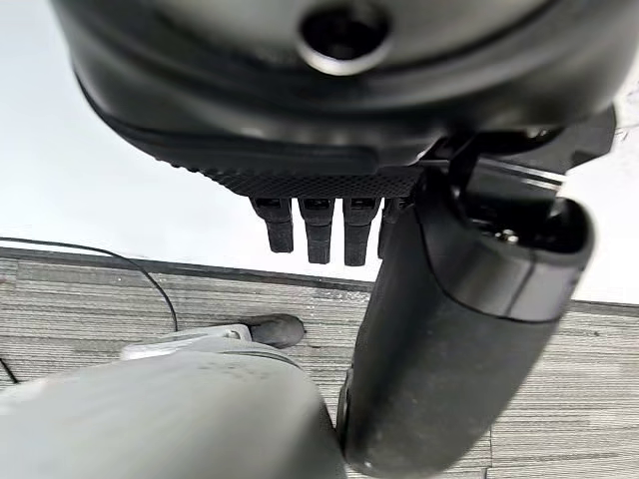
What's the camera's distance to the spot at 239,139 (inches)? about 2.6 in
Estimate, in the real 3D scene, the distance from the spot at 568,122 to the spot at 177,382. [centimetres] about 13.1 cm
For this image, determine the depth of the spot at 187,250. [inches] about 22.0 in
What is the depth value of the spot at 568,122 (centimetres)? about 5.6 cm
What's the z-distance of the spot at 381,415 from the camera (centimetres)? about 7.8 cm
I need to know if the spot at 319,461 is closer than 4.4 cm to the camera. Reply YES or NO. NO
